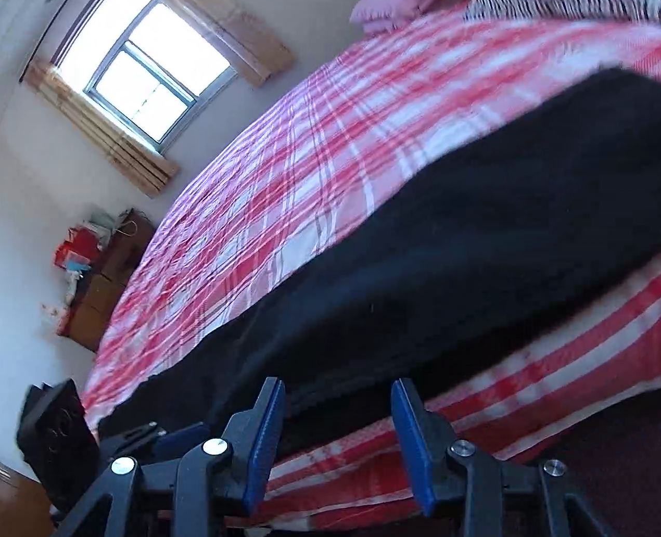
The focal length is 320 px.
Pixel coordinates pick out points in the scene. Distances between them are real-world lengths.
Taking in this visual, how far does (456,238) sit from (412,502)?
12.2 centimetres

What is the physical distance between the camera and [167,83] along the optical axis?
194.4 cm

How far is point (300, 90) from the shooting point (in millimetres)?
1133

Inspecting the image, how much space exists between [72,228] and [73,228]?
0.037 ft

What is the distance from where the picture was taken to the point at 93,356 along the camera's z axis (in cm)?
200.2

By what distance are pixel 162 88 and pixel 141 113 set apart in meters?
0.288

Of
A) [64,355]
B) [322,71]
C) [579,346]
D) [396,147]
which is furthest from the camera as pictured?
[64,355]

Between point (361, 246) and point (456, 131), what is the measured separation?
137mm

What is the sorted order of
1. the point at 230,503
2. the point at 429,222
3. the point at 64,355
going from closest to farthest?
1. the point at 230,503
2. the point at 429,222
3. the point at 64,355

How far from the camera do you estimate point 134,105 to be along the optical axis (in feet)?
6.613

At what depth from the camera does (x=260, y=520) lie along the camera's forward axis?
182 millimetres

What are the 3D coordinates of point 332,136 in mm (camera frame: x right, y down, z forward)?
(3, -222, 508)

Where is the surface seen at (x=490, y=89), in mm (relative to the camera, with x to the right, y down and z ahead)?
(151, -178, 248)

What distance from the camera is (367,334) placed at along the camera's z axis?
0.463 ft

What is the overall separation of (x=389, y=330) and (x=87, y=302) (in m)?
2.308

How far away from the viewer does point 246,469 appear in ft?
0.218

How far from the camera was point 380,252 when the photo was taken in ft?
0.546

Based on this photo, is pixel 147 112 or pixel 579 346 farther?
pixel 147 112

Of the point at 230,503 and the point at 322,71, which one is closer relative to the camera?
the point at 230,503

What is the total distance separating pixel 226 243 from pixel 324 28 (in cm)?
204.8

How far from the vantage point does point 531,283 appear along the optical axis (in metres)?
0.096

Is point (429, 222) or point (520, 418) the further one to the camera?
point (429, 222)

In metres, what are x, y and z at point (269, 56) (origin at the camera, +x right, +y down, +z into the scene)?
(-0.407, -1.444, 1.798)
